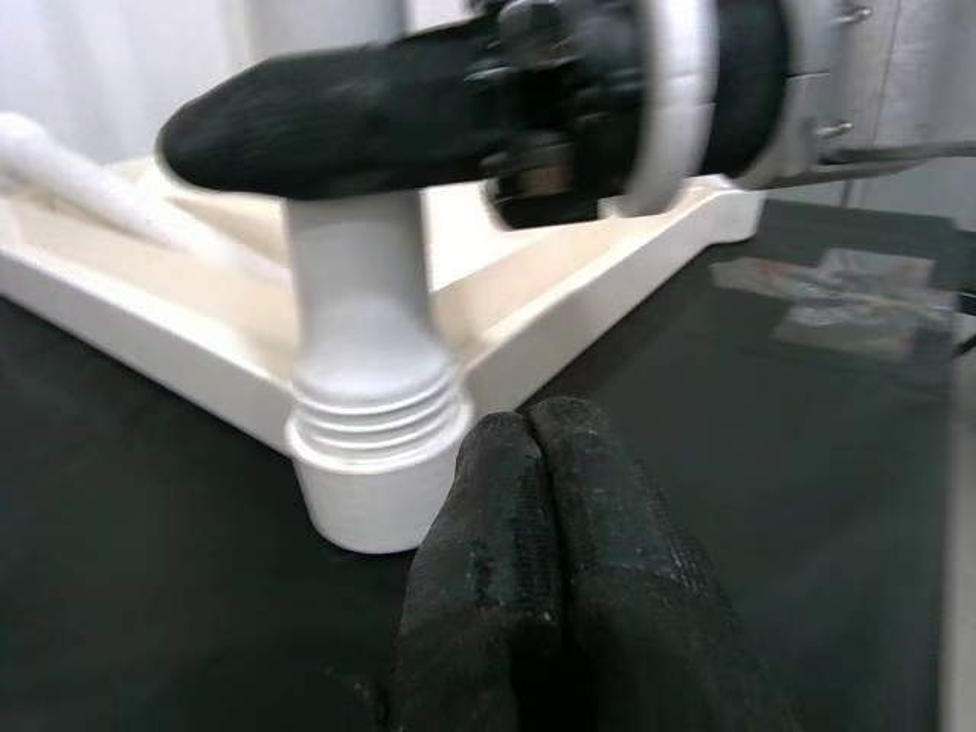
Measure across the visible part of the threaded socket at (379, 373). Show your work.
Physical span ≈ 4.1 cm
Edges: (294, 383), (454, 366)
Span in the image = sqrt((454 - 294)^2 + (383 - 366)^2) = 161 px
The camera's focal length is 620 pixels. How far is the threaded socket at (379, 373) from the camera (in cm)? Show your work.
Depth = focal length * physical span / span in the image = 620 * 4.1 / 161 = 15.8 cm
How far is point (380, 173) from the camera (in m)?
0.116
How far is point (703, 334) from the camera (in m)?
0.288
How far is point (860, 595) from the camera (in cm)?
16.5
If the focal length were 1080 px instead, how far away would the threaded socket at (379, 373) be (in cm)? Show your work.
Depth = focal length * physical span / span in the image = 1080 * 4.1 / 161 = 27.5 cm
